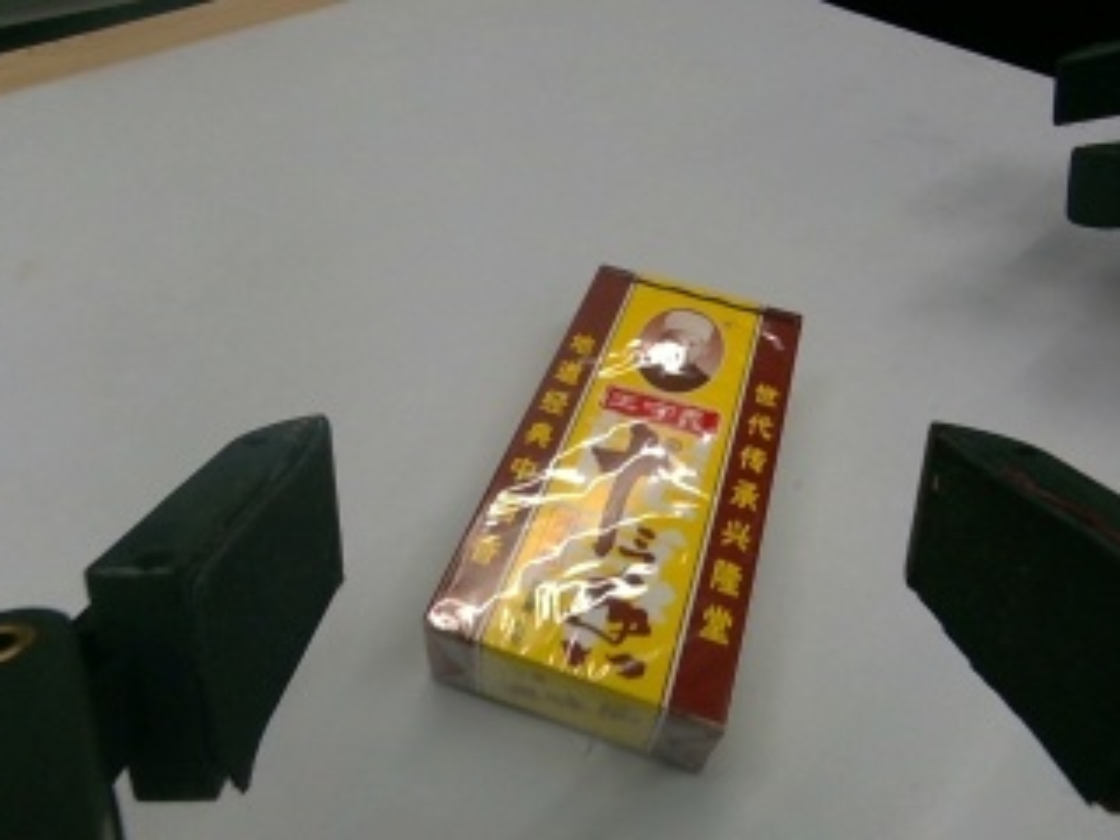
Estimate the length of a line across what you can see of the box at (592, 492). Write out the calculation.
Real span ≈ 5.7 cm
Edges: (502, 462), (758, 547)
Apparent span = √((758 - 502)² + (547 - 462)²) = 270 px
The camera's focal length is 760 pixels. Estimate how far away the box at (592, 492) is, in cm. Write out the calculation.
Distance = focal length · real span / apparent span = 760 · 5.7 / 270 = 16.0 cm
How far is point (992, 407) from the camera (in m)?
0.221
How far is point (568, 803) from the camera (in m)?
0.144
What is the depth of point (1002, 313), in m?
0.251
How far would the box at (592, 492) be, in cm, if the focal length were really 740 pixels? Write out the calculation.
Distance = focal length · real span / apparent span = 740 · 5.7 / 270 = 15.6 cm
